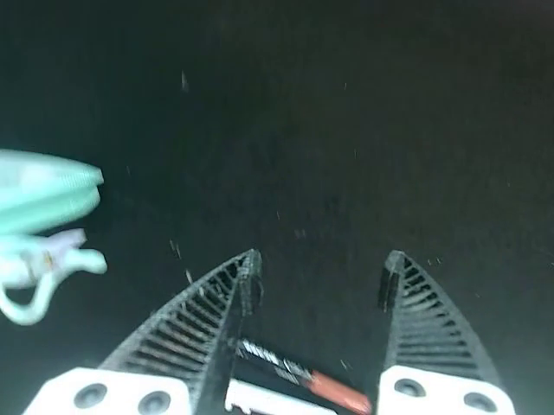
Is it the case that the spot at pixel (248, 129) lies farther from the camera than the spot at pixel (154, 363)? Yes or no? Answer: Yes.
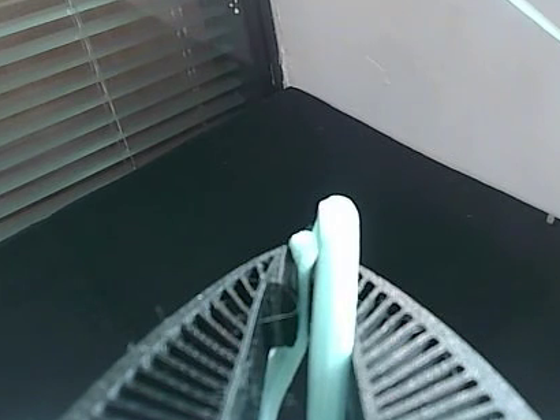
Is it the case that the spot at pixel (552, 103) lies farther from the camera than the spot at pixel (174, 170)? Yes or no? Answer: No.
